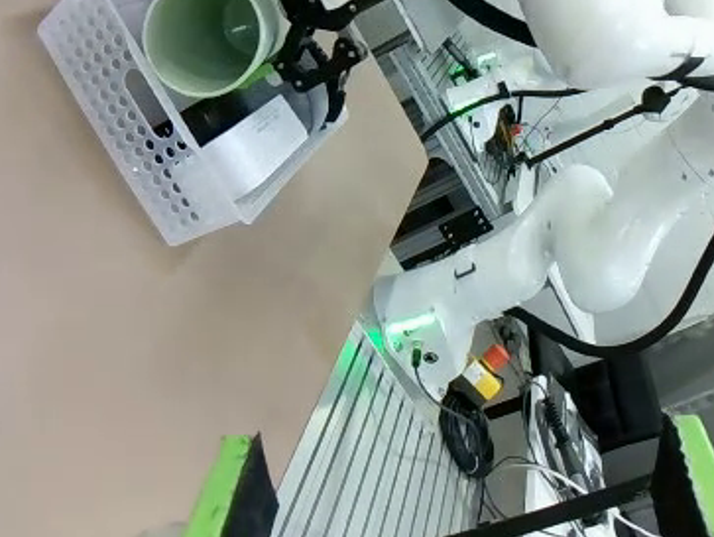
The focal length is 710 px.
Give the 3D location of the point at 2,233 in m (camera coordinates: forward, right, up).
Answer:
(0.390, -0.210, 0.018)

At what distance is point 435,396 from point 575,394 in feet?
6.26

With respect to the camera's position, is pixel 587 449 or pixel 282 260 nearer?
pixel 282 260

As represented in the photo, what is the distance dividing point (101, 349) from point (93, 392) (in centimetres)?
3.1

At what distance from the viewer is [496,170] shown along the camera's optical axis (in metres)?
2.31

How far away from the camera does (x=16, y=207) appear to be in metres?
0.41

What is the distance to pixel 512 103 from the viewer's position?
8.436 ft

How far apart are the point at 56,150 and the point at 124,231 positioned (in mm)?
75

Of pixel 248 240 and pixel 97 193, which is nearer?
pixel 97 193

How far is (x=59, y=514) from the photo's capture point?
352mm

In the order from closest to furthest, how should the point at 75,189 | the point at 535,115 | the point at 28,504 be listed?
the point at 28,504 < the point at 75,189 < the point at 535,115

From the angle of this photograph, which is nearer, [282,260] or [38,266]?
[38,266]

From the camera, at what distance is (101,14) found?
1.440 ft

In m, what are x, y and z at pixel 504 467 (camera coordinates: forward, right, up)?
(1.166, 0.246, -0.339)

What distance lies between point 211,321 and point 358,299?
248 millimetres

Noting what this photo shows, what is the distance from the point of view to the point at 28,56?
0.45 metres

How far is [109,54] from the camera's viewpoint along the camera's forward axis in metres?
0.45

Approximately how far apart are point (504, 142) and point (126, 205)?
7.047ft

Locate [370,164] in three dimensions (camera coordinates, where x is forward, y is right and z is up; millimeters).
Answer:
(934, 18, 137)

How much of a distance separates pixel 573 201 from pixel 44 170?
745mm

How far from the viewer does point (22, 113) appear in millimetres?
432

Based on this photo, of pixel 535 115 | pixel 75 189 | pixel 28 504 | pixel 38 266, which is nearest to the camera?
pixel 28 504

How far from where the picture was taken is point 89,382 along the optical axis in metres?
0.41
